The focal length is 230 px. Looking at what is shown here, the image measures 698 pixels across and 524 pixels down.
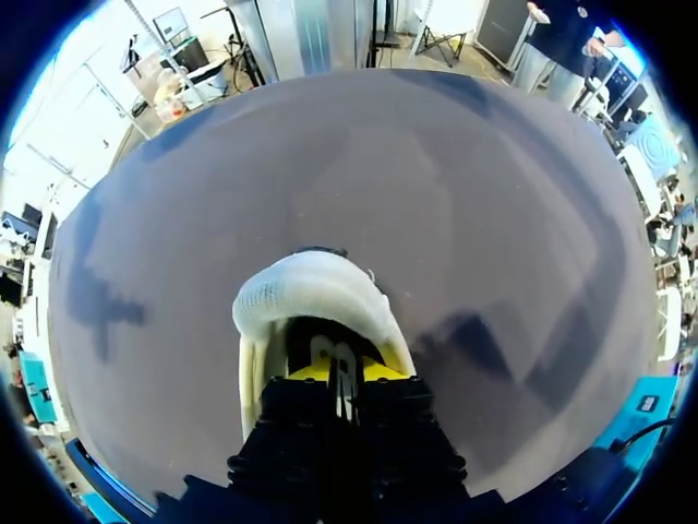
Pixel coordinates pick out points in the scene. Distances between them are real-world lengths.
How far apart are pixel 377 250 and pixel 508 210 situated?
0.478ft

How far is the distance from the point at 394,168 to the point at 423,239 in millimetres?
73

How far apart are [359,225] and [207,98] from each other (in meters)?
2.071

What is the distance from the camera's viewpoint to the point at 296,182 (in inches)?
7.76

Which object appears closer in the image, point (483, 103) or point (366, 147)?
point (366, 147)

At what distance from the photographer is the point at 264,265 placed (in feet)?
0.593

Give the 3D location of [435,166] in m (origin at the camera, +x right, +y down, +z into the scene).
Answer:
(0.086, -0.098, 0.198)

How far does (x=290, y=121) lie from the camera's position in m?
0.217

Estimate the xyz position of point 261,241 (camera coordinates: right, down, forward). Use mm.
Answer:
(-73, -22, 185)

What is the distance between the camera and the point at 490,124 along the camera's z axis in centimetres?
21.4

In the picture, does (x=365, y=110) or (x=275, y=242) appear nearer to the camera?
(x=275, y=242)

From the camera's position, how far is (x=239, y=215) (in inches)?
7.57

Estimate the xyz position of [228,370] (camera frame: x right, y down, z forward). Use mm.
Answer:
(-100, 87, 162)

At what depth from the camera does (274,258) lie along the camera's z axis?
182 millimetres

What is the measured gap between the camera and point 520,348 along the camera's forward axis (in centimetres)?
15.7

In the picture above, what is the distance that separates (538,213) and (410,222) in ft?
0.524

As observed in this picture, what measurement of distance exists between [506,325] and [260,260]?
22.0cm

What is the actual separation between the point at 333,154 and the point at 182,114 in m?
2.200

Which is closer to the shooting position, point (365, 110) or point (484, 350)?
point (484, 350)

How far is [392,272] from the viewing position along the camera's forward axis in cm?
17.6

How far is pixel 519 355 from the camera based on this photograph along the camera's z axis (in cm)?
15.5
